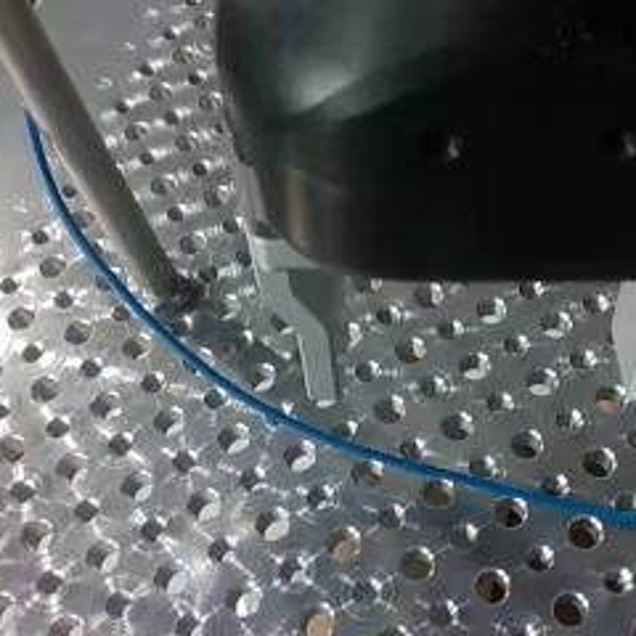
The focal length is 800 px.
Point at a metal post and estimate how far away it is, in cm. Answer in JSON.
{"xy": [136, 245], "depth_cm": 22.4}
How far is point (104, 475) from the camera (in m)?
0.224
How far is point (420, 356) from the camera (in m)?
0.241
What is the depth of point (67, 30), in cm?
31.8
